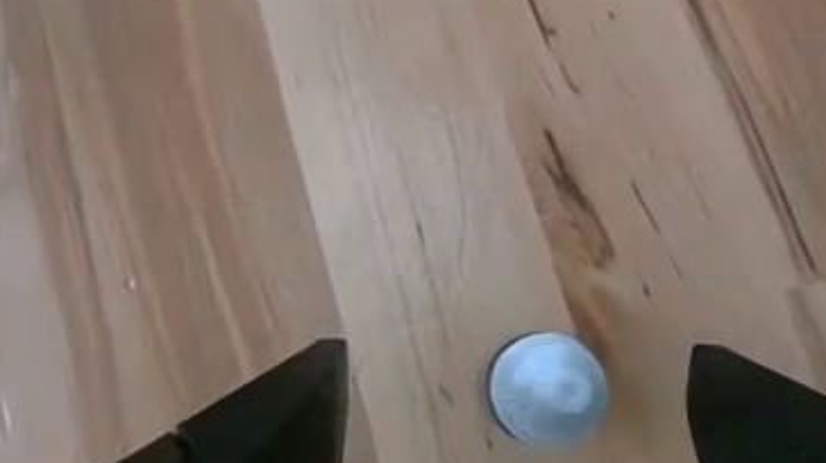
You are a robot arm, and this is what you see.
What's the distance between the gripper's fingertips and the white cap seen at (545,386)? I estimate 0.5 cm.
